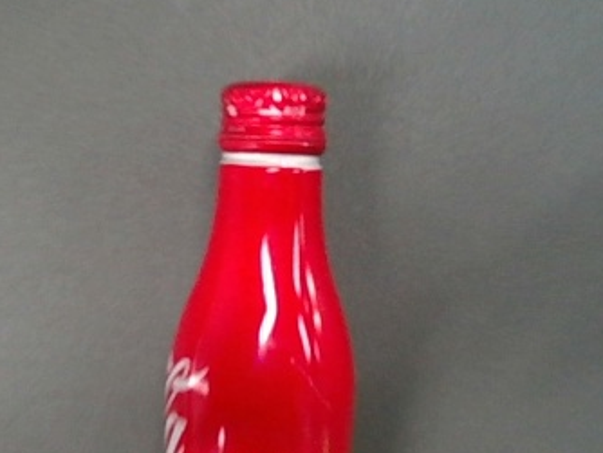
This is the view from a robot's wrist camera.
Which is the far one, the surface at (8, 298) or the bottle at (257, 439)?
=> The surface at (8, 298)
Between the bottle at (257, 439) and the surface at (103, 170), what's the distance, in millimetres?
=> Approx. 96 mm
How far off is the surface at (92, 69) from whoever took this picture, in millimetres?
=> Approx. 201 mm
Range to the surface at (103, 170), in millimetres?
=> Approx. 204 mm
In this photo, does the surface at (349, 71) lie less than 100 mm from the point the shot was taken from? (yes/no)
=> No
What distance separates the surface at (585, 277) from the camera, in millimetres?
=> Approx. 212 mm
